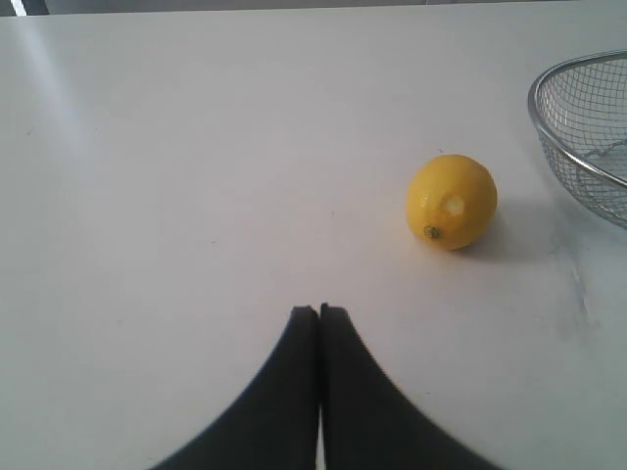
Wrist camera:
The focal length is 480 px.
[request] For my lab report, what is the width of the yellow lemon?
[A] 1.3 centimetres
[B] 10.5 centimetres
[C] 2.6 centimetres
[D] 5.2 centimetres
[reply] [D]
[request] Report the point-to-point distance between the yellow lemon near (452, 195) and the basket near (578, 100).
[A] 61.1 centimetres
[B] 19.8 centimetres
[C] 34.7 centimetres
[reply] [B]
